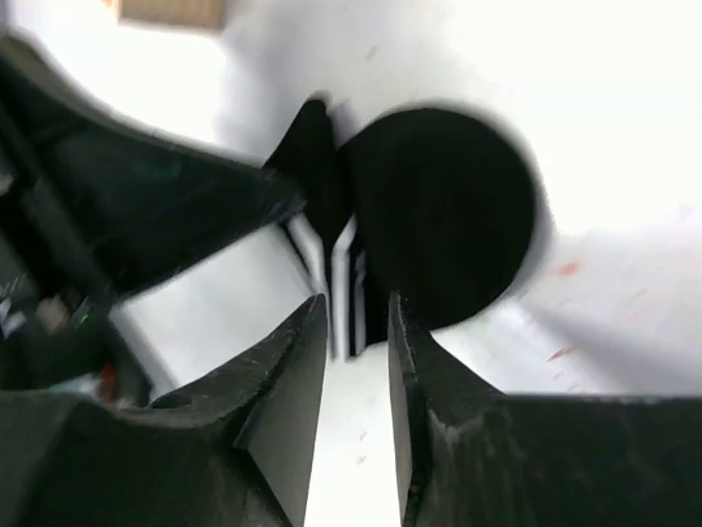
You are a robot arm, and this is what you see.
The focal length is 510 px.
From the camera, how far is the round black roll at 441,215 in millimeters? 172 millimetres.
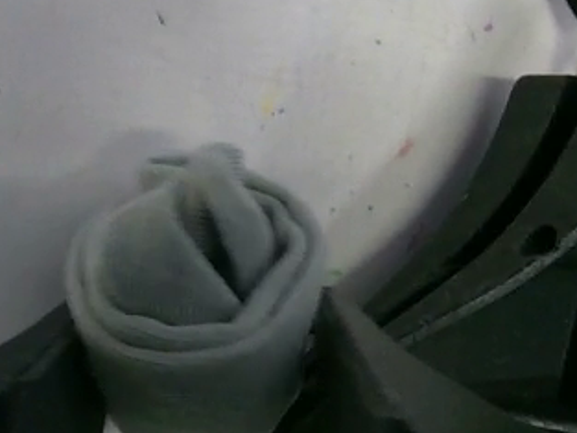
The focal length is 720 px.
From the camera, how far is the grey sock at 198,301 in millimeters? 125 millimetres.
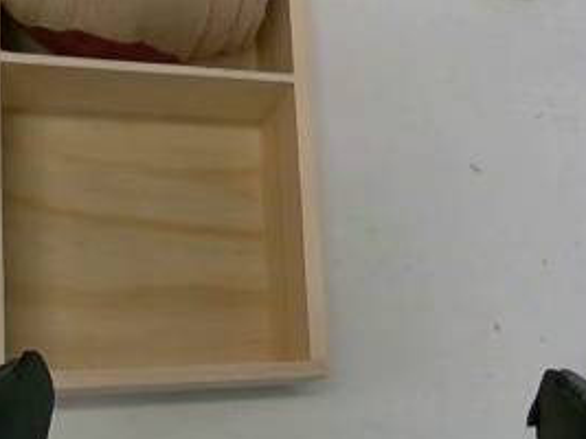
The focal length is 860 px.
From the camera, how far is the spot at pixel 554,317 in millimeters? 403 millimetres.
